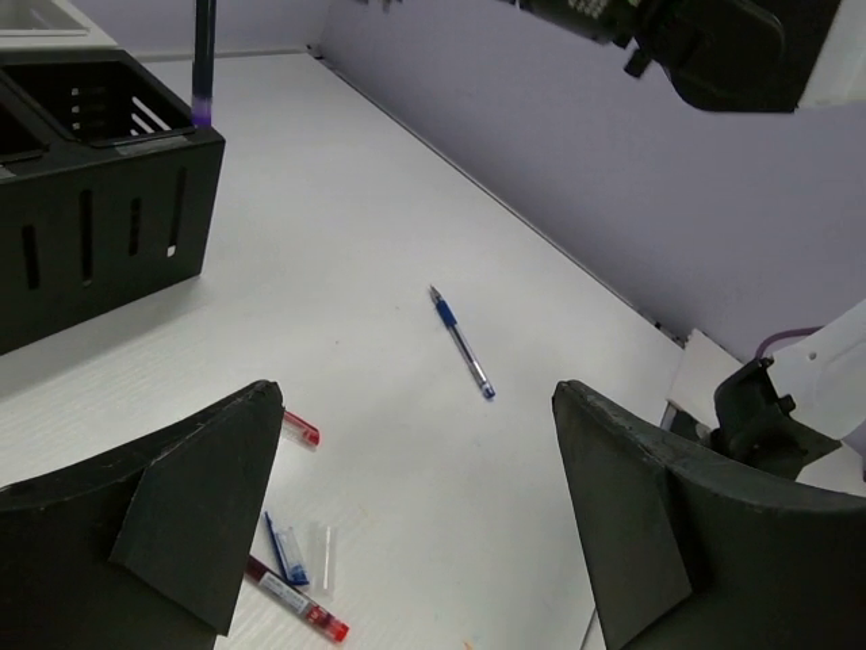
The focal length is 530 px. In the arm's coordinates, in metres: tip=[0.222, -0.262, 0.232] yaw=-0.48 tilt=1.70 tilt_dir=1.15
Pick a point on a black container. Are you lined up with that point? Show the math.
Black container: pixel (110, 172)
Spot straight below the gripper: (266, 634)
Offset right in the picture ≈ -0.155 m
Offset up in the picture ≈ 0.179 m
Picture right, in the arm's axes = (cos(yaw), sin(yaw)) = (cos(-0.48), sin(-0.48)) = (0.887, -0.462)
Picture up, in the arm's axes = (-sin(yaw), cos(yaw)) = (0.462, 0.887)
Move = offset right × picture right + offset up × picture up = -0.155 × (0.887, -0.462) + 0.179 × (0.462, 0.887) = (-0.055, 0.230) m
Goal = tip + move = (0.222, -0.262) + (-0.055, 0.230) = (0.167, -0.032) m
Length of the move = √((-0.055)² + 0.230²) = 0.236 m
Lined up (within 0.02 m)? 0.236 ≥ 0.02, so no
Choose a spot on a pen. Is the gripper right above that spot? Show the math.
Pen: pixel (440, 304)
Spot straight below the gripper: (266, 634)
Offset right in the picture ≈ 0.098 m
Offset up in the picture ≈ 0.312 m
Picture right, in the arm's axes = (cos(yaw), sin(yaw)) = (cos(-0.48), sin(-0.48)) = (0.887, -0.462)
Picture up, in the arm's axes = (-sin(yaw), cos(yaw)) = (0.462, 0.887)
Move = offset right × picture right + offset up × picture up = 0.098 × (0.887, -0.462) + 0.312 × (0.462, 0.887) = (0.231, 0.231) m
Goal = tip + move = (0.222, -0.262) + (0.231, 0.231) = (0.453, -0.031) m
Length of the move = √(0.231² + 0.231²) = 0.327 m
Lined up (within 0.02 m)? 0.327 ≥ 0.02, so no
